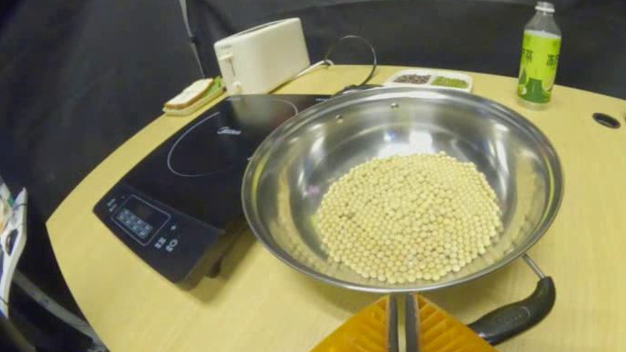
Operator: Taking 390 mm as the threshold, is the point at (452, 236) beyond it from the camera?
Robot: no
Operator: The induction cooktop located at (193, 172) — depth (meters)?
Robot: roughly 0.327 m
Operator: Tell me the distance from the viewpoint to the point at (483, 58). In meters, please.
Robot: roughly 0.599 m
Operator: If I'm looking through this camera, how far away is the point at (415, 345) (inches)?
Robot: roughly 3.5 in
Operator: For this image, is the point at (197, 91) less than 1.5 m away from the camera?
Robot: yes
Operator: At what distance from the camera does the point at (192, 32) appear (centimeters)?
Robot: roughly 87.2 cm
